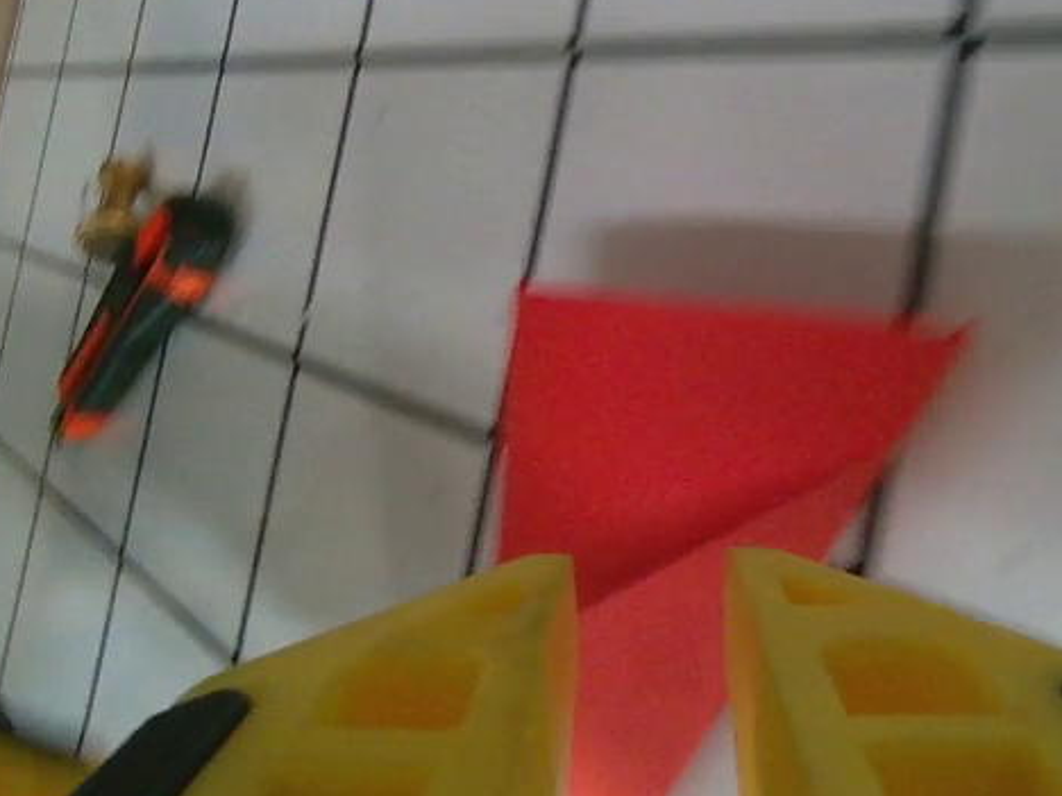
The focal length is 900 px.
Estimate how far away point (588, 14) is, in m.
0.224
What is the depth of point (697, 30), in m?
0.201
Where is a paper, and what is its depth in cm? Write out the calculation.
Location: (686, 418)
Edges: (703, 737), (741, 306)
Span in the image = sqrt((741 - 703)^2 + (737 - 306)^2) = 433 px
Actual span: about 8.3 cm
Distance from the camera = focal length * actual span / span in the image = 900 * 8.3 / 433 = 17.3 cm
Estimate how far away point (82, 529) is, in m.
0.382
